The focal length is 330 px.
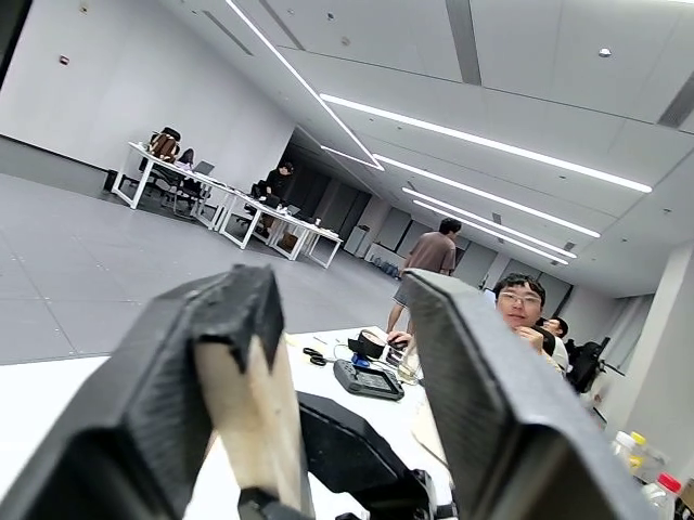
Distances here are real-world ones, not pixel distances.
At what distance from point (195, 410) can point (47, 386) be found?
0.505 meters

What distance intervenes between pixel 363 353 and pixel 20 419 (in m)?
0.736

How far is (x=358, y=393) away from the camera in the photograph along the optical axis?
781 millimetres

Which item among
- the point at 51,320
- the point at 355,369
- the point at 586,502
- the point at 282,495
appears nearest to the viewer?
the point at 586,502

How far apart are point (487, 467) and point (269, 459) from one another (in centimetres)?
5.5

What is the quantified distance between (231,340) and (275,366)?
2.3 centimetres

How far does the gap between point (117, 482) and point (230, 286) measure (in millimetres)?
38

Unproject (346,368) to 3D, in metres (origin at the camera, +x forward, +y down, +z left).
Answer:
(0.812, 0.241, -0.010)

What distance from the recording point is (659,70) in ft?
5.836

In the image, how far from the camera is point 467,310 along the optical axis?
2.57 inches

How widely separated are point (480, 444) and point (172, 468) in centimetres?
5.3

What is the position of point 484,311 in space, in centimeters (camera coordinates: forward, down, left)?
(6.6, 0.8, -2.8)

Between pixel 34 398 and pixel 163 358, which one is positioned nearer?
pixel 163 358

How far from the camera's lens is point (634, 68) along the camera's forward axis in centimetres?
185.1

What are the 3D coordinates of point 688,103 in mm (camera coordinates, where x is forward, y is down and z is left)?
(1870, -983, -2025)

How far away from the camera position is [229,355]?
0.061 meters

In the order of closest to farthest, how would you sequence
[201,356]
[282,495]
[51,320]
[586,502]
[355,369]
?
[586,502]
[201,356]
[282,495]
[355,369]
[51,320]

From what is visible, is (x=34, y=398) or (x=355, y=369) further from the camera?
(x=355, y=369)

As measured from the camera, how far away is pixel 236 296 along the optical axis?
0.069 m

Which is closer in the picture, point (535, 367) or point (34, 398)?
point (535, 367)

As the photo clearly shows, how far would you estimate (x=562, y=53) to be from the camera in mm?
2006

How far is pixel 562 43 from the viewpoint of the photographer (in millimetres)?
1946

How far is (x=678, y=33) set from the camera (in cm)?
154.6
